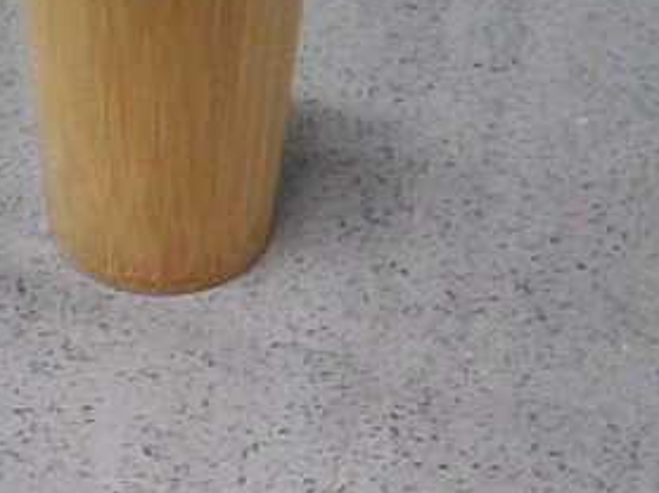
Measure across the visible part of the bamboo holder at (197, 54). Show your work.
Physical size: about 7.5 cm
Edges: (32, 54), (295, 54)
Size in the image = 295 - 32 = 263 px
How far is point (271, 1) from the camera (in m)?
0.307
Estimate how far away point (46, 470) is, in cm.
34.4
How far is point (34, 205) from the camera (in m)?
0.414
